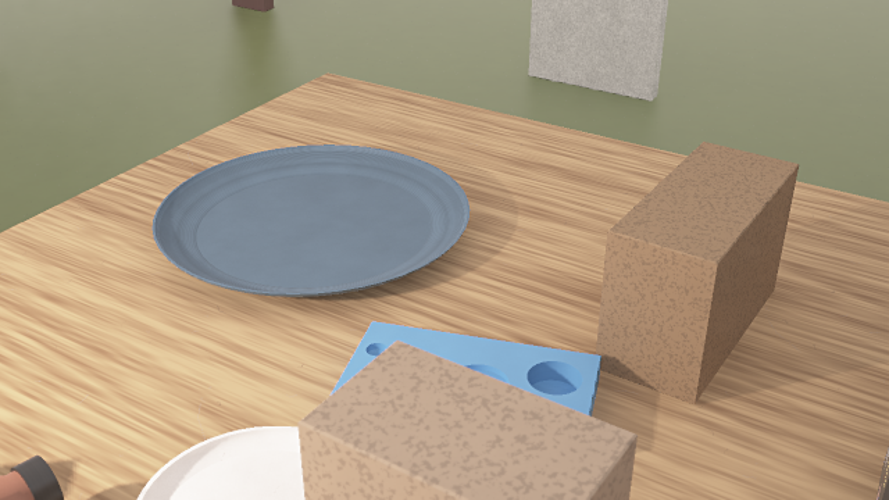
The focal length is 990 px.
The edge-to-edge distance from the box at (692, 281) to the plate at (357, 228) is 14 centimetres.
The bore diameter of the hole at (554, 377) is 3 centimetres.
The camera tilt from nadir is 60°.
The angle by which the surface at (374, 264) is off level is 0°.
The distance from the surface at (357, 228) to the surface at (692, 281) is 30 centimetres.
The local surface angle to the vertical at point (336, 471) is 0°.
